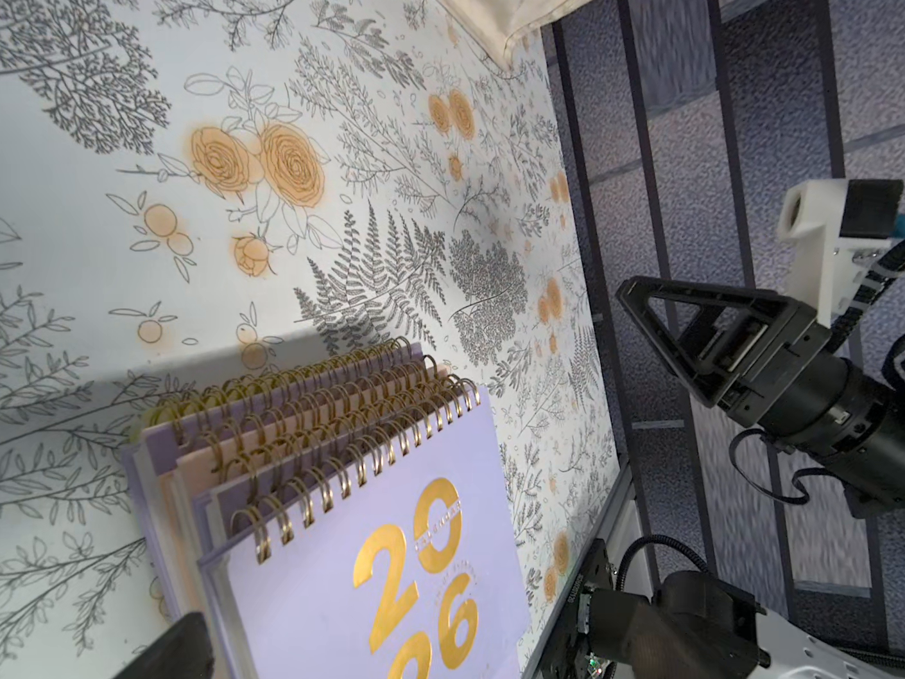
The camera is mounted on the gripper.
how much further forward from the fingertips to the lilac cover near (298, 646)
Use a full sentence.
Only counting the approach direction, the lilac cover near (298, 646) is forward of the fingertip plane by 1.7 centimeters.
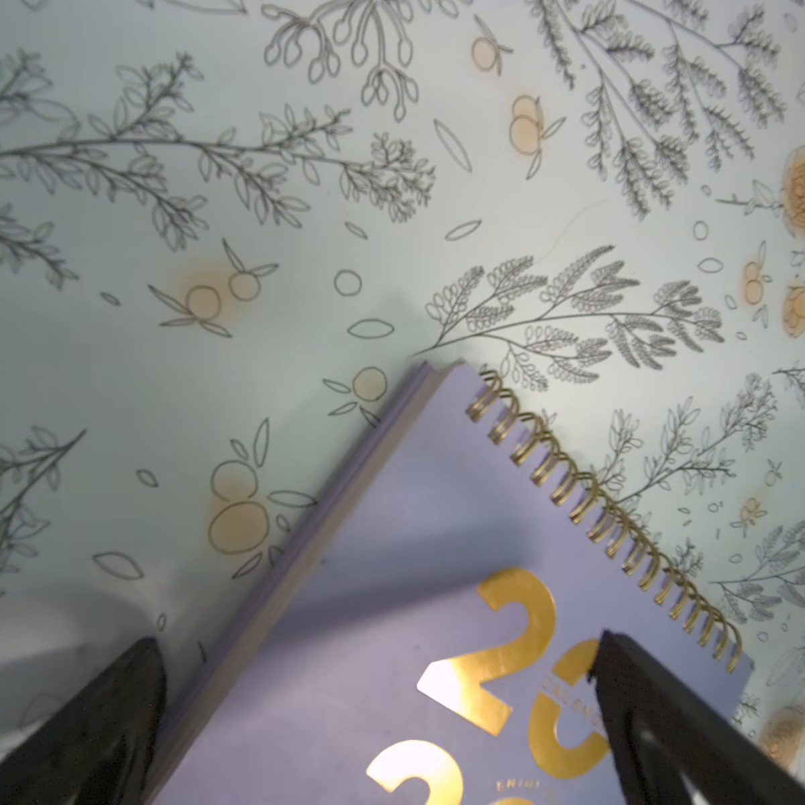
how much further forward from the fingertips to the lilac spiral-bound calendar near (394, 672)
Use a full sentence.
Only counting the approach direction, the lilac spiral-bound calendar near (394, 672) is forward of the fingertip plane by 1.0 centimeters.
